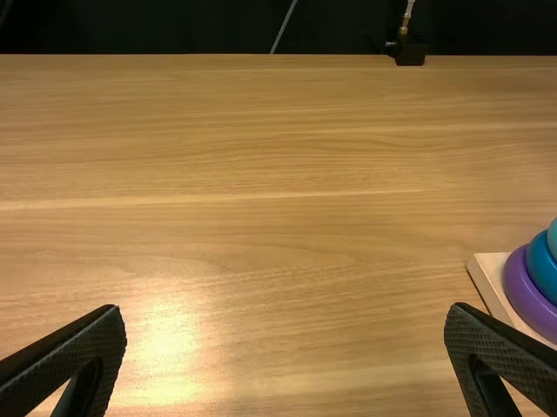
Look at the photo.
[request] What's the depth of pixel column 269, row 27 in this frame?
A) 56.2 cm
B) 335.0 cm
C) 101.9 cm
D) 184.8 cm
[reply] A)
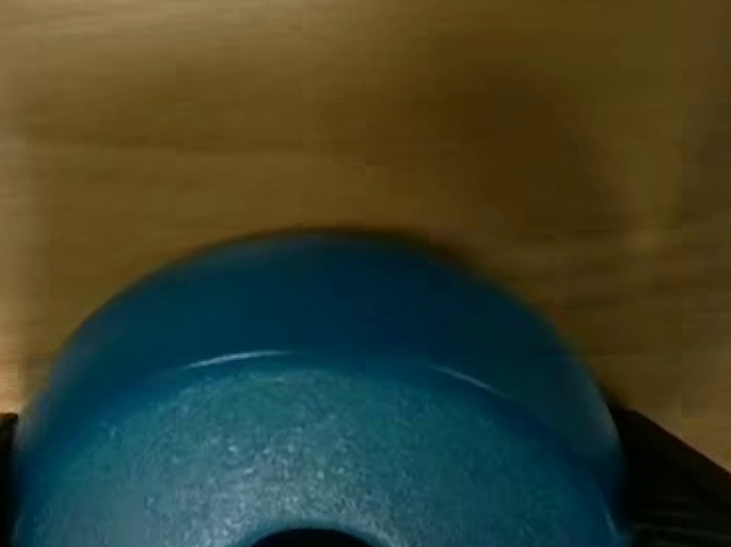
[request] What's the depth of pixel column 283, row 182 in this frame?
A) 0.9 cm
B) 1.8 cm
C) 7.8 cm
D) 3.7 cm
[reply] C)
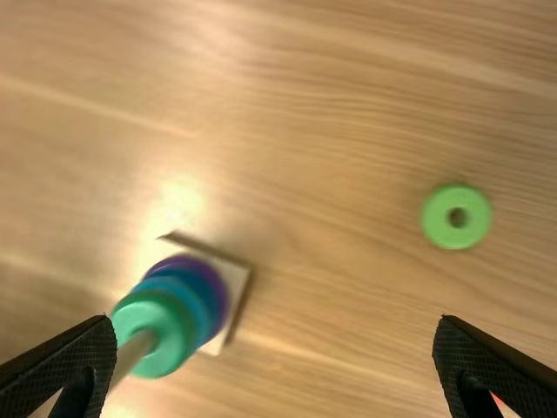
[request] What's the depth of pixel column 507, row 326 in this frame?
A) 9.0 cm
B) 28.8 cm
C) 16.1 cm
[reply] B)
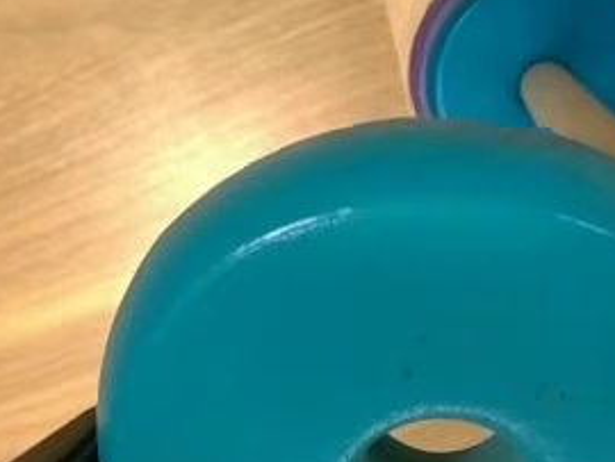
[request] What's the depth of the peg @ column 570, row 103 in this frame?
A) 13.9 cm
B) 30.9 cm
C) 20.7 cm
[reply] C)
